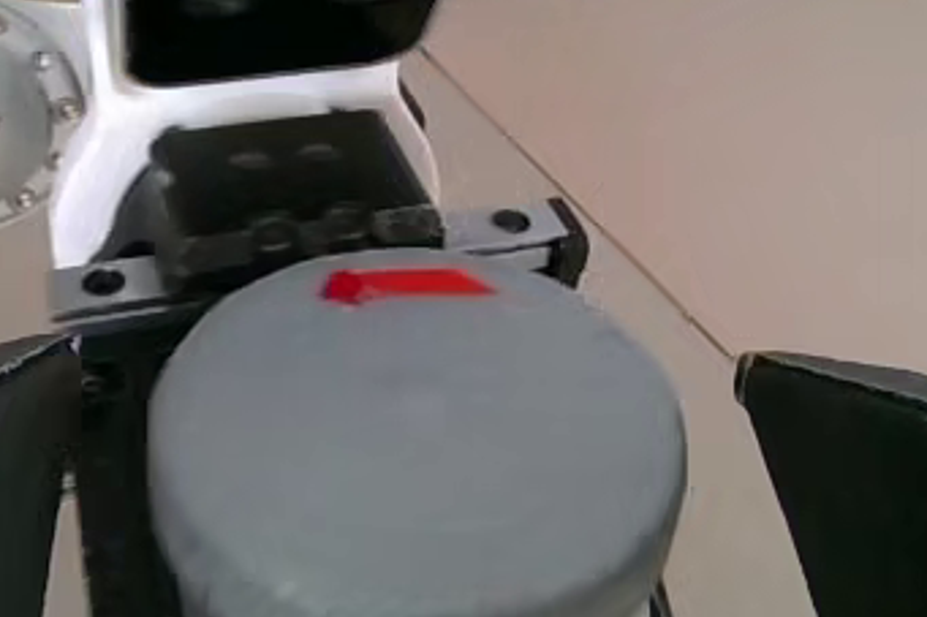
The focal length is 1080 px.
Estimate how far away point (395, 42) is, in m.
0.143
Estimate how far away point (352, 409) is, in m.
0.089
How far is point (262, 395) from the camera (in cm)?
9.2
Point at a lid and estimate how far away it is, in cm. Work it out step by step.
Position in the image: (414, 433)
Opposite edges: (150, 471), (680, 471)
Span in pixels = 680 − 150 = 530 px
True span ≈ 4.3 cm
Depth = focal length × true span ÷ span in pixels = 1080 × 4.3 ÷ 530 = 8.8 cm
